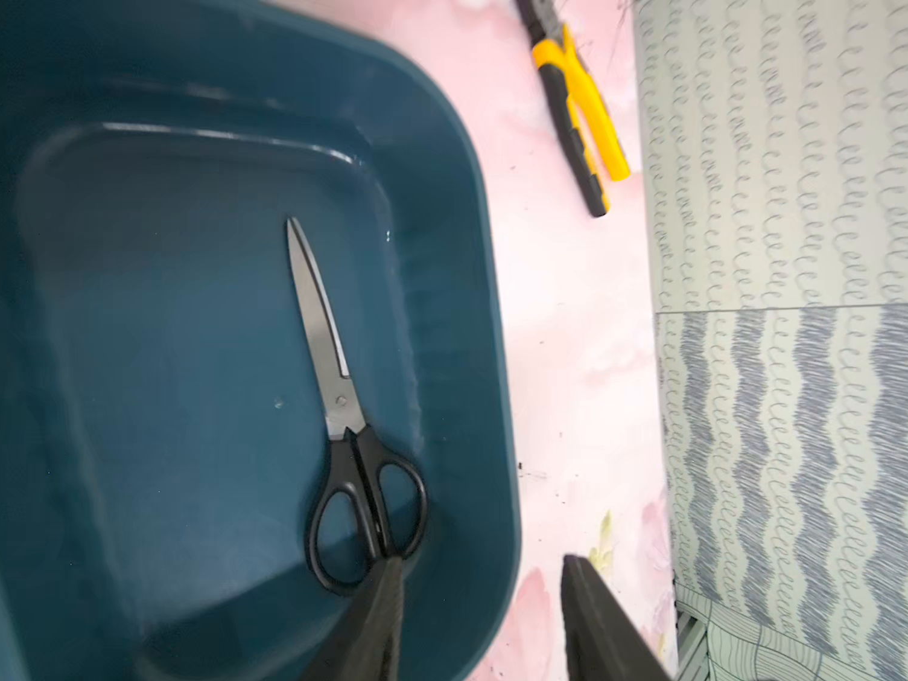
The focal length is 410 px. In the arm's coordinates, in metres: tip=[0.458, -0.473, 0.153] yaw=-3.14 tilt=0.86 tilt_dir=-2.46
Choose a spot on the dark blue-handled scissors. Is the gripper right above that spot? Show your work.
Dark blue-handled scissors: pixel (358, 454)
Where the gripper would land: (304, 478)
Offset right in the picture ~ 0.022 m
Offset up in the picture ~ 0.008 m
Picture right, in the arm's axes = (cos(yaw), sin(yaw)) = (cos(-3.14), sin(-3.14)) = (-1.000, -0.002)
Picture up, in the arm's axes = (-sin(yaw), cos(yaw)) = (0.002, -1.000)
Move = offset right * picture right + offset up * picture up = 0.022 * (-1.000, -0.002) + 0.008 * (0.002, -1.000) = (-0.022, -0.008) m
New position = tip + move = (0.458, -0.473) + (-0.022, -0.008) = (0.436, -0.481) m
Distance to move = sqrt((-0.022)**2 + (-0.008)**2) = 0.023 m
Lined up (within 0.02 m)? 0.023 >= 0.02, so no
